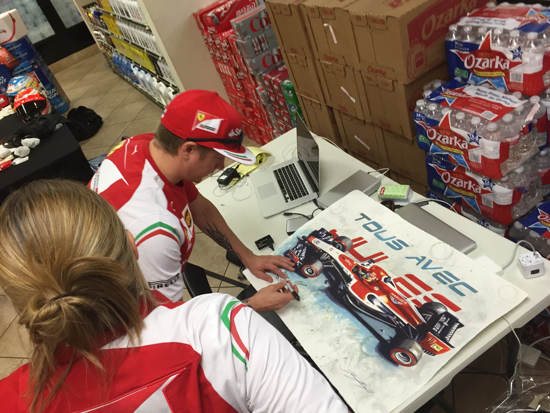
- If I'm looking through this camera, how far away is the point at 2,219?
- 40.3 in
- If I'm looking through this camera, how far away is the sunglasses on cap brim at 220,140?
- 60.1 in
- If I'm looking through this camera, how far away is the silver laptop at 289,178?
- 74.3 in
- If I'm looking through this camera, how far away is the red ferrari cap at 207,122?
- 59.5 in
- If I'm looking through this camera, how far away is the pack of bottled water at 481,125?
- 61.8 in
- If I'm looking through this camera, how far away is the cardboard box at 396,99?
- 71.1 in
